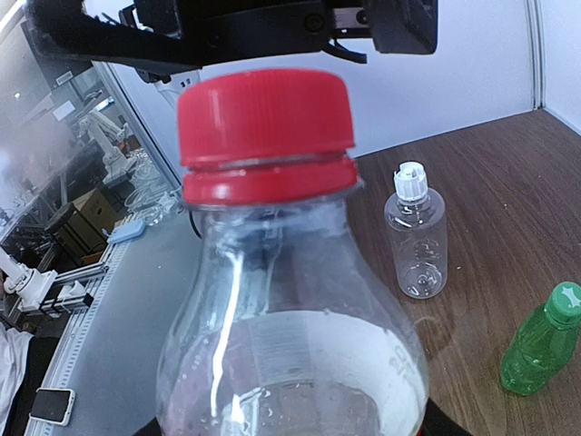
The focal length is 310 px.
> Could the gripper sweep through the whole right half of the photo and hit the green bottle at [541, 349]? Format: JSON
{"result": "yes"}
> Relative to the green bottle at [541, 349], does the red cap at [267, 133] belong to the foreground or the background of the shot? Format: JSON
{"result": "the foreground"}
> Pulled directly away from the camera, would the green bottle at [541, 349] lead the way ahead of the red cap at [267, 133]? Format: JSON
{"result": "yes"}
